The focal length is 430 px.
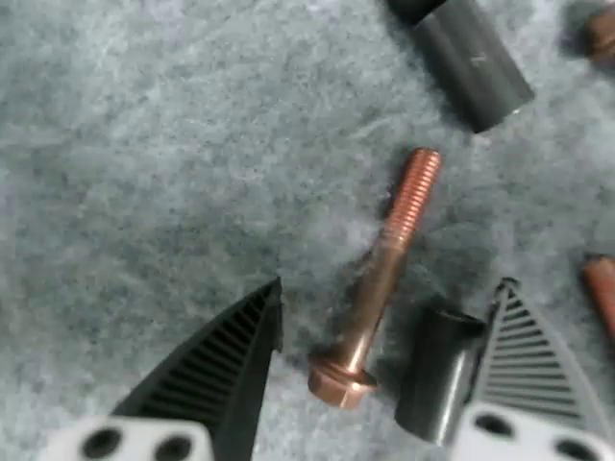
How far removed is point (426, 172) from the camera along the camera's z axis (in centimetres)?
11.8

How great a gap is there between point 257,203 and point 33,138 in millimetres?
64

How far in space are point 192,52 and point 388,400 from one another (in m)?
0.113

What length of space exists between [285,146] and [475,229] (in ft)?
0.195

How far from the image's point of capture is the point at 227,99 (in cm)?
12.2

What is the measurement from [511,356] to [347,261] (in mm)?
50

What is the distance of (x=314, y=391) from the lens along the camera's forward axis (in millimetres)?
116

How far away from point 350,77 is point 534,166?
0.059 metres

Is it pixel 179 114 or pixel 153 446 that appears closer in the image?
pixel 153 446

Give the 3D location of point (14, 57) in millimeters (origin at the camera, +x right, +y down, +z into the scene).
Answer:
(-81, -48, 120)

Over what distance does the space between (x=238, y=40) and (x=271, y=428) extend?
0.110m

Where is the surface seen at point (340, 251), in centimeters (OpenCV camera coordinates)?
(1.0, 0.6, 12.4)

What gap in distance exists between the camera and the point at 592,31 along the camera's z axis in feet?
0.404

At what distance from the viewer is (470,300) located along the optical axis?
0.126 metres

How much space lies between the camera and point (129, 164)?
0.398ft

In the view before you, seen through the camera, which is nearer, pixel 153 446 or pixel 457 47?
pixel 153 446

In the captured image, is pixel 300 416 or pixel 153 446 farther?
pixel 300 416

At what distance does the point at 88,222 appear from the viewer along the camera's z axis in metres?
0.121

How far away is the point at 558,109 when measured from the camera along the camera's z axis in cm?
12.5

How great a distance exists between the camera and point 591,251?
127mm

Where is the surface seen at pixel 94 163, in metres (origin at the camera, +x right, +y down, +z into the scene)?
(-0.059, -0.019, 0.121)
